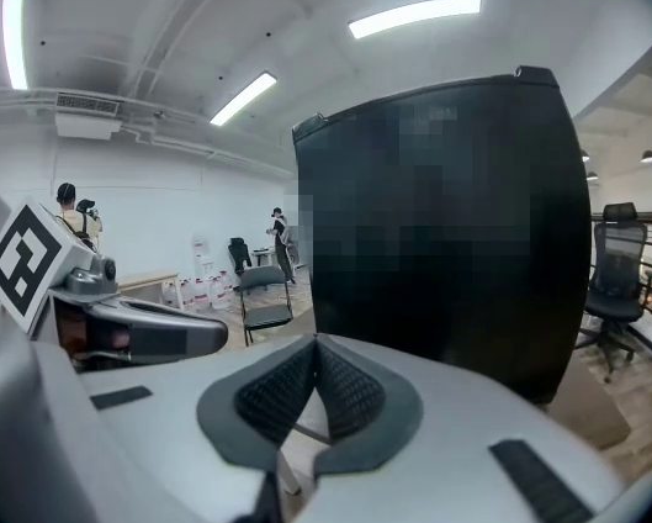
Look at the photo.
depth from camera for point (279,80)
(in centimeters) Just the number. 238.0
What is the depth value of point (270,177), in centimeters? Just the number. 474.1
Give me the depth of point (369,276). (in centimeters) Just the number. 25.7
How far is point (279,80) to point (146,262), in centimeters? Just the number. 393.0
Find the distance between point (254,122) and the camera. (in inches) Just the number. 138.2
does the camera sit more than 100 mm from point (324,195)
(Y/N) Y
